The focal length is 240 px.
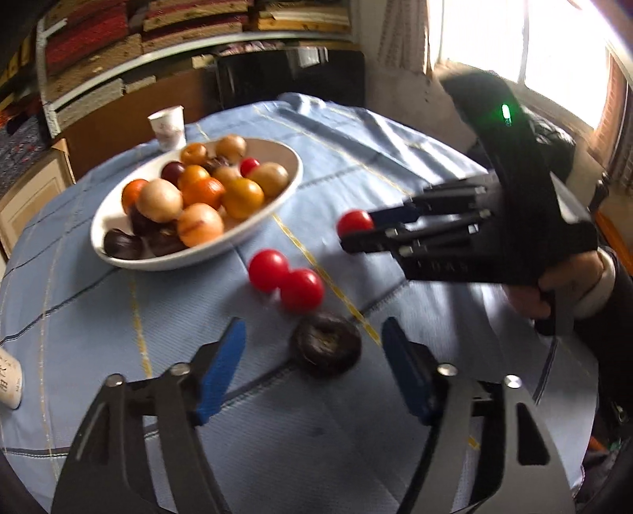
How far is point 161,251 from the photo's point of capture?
0.177m

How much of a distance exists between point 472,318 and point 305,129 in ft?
1.389

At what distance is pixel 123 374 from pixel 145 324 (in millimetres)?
46

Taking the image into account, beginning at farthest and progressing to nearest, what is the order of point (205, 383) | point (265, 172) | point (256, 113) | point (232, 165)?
point (256, 113) → point (232, 165) → point (265, 172) → point (205, 383)

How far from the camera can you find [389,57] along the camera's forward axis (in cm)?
107.0

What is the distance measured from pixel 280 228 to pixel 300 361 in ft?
0.447

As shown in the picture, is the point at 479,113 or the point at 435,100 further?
the point at 435,100

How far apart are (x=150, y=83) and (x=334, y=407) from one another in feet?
4.697

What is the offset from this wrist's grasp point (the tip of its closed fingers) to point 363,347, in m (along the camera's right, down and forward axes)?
(0.034, 0.023, 0.022)

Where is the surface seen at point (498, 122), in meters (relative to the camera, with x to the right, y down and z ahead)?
(0.077, -0.057, 0.067)

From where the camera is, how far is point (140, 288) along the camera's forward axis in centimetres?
17.9

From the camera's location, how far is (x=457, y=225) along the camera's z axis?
0.120 m

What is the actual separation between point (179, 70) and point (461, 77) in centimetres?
141.3

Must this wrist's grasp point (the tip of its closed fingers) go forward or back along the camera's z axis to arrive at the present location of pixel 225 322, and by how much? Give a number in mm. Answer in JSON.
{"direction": "forward", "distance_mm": 33}

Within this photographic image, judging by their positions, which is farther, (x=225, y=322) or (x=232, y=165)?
(x=232, y=165)

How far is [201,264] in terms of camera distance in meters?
0.199

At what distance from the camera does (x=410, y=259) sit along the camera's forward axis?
117 mm

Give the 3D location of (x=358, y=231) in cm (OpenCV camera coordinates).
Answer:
(3.3, -2.1, 17.8)

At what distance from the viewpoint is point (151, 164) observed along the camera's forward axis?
0.279m

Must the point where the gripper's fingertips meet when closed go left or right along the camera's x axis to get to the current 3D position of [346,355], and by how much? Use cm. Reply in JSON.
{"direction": "right", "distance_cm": 1.9}

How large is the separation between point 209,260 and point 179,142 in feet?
1.161

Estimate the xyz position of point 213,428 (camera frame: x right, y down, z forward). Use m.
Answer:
(-0.061, 0.102, 0.112)

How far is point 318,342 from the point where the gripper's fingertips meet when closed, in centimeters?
1.3

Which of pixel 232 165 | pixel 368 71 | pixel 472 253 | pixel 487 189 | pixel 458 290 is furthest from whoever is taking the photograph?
pixel 368 71

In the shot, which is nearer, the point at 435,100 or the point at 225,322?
the point at 225,322

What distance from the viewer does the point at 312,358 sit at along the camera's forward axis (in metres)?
0.127

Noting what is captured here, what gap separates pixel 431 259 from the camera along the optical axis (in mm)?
110
